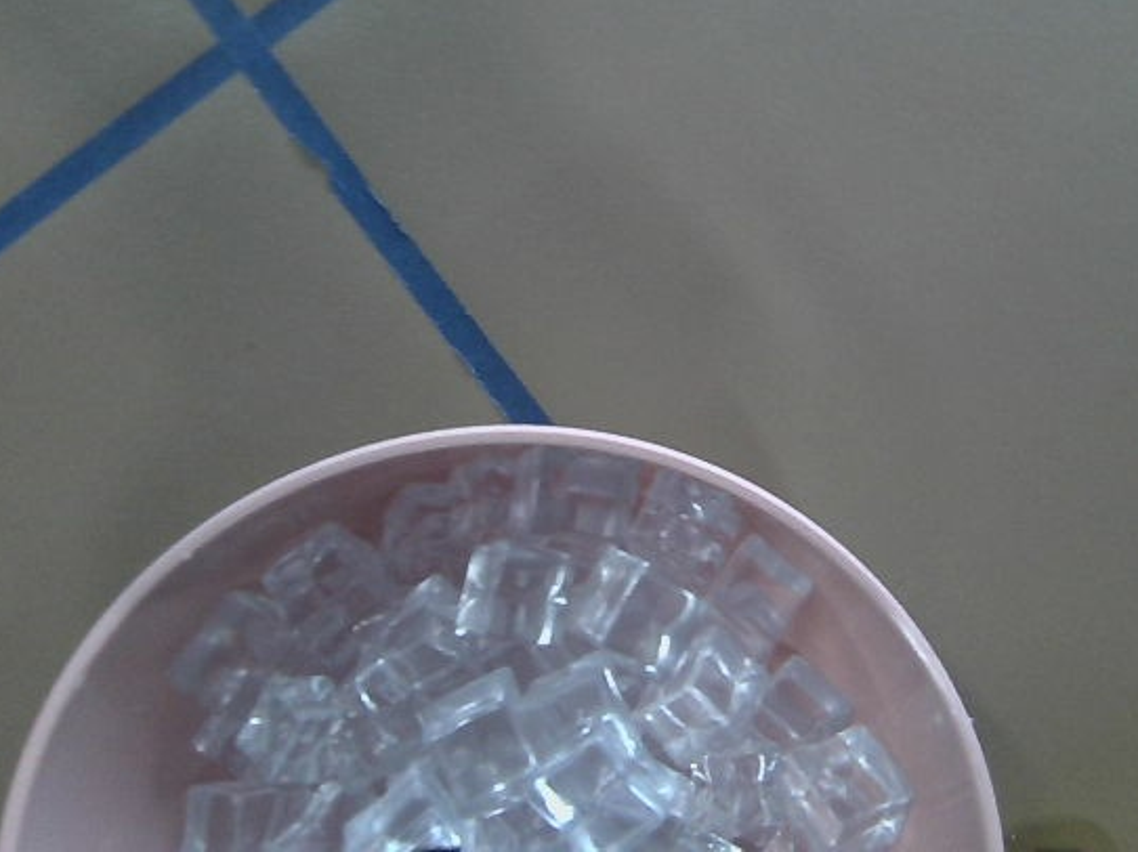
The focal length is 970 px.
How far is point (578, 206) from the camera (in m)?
0.29
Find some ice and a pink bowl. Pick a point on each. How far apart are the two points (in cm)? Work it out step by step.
Ice: pixel (805, 706), depth ~ 24.3 cm
Pink bowl: pixel (108, 767), depth ~ 21.1 cm
Gap in the image plane ~ 15.7 cm
Depth gap = 24.3 - 21.1 = 3.2 cm
Straight-line distance = sqrt(gap in the image plane**2 + depth gap**2) = sqrt(15.7**2 + 3.2**2) = 16.0 cm
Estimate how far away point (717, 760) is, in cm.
23.6
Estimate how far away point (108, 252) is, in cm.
28.1
